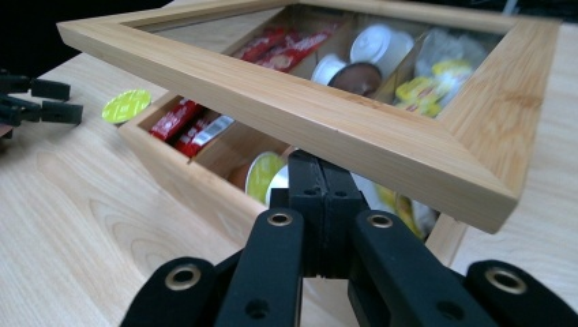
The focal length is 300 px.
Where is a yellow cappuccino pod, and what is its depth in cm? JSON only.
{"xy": [127, 105], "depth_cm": 30.6}
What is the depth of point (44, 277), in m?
0.235
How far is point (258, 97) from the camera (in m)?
0.114
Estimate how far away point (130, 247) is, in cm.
24.0
